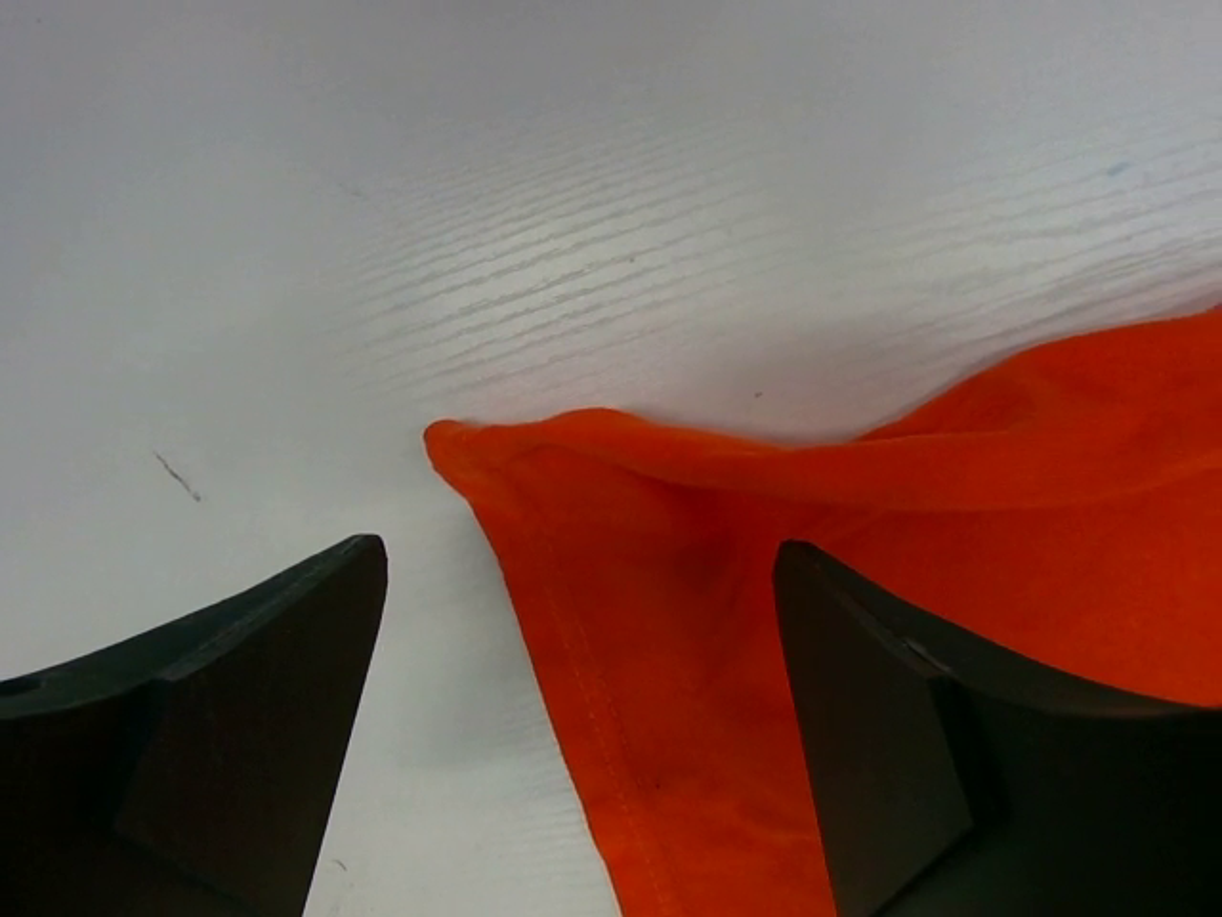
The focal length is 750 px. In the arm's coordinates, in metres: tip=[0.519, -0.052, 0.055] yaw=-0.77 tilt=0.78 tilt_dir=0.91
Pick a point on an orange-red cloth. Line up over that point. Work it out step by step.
Orange-red cloth: at (1100, 581)
Going straight down, the gripper lands at: (592, 529)
Offset right in the image ≈ 0.114 m
Offset up in the image ≈ -0.009 m
Image right, in the arm's axes = (cos(yaw), sin(yaw)) = (cos(-0.77), sin(-0.77)) = (0.718, -0.696)
Image up, in the arm's axes = (-sin(yaw), cos(yaw)) = (0.696, 0.718)
Move = offset right × image right + offset up × image up = 0.114 × (0.718, -0.696) + (-0.009) × (0.696, 0.718) = (0.076, -0.086) m
New position = tip + move = (0.519, -0.052) + (0.076, -0.086) = (0.595, -0.138) m
Length of the move = √(0.076² + (-0.086)²) = 0.115 m
Already lined up (within 0.02 m)? 0.115 ≥ 0.02, so no
